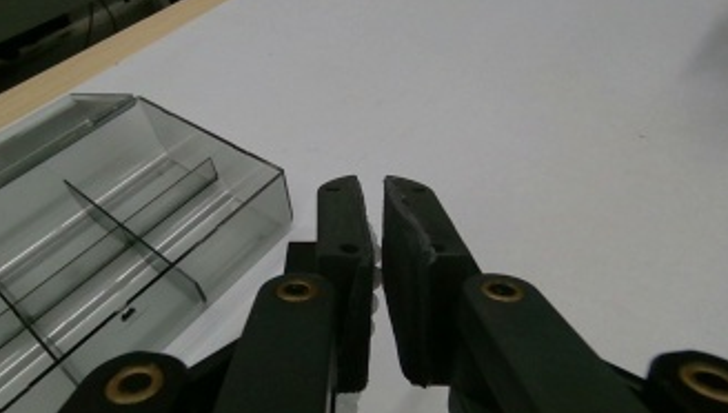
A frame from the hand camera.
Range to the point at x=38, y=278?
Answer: 24.3 cm
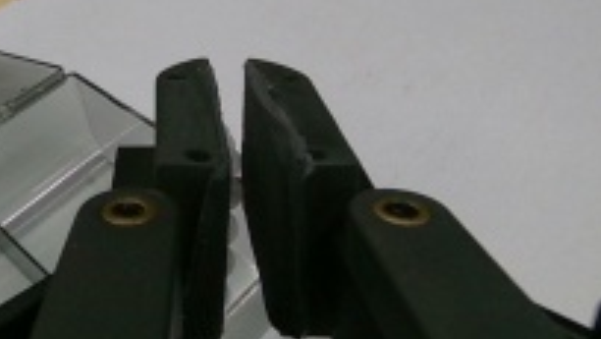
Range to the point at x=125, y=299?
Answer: 6.1 cm
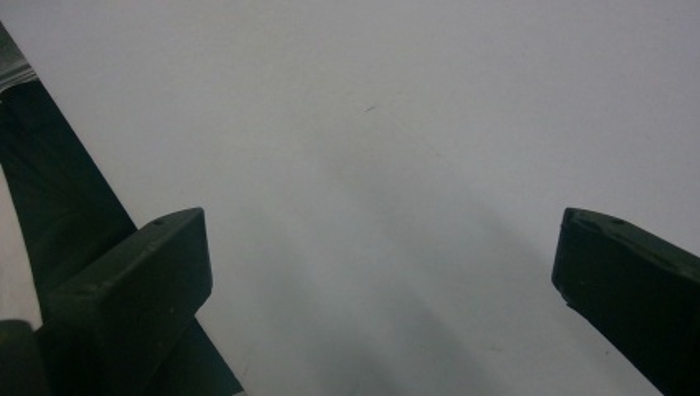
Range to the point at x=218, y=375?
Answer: 12.7 cm
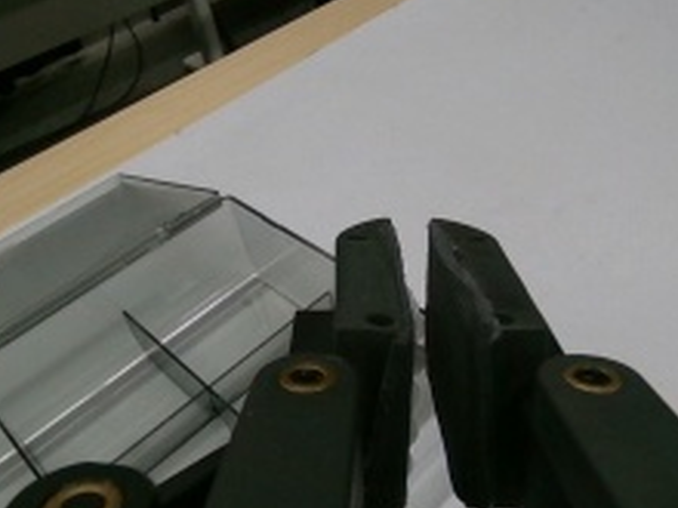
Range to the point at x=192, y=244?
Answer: 28.6 cm
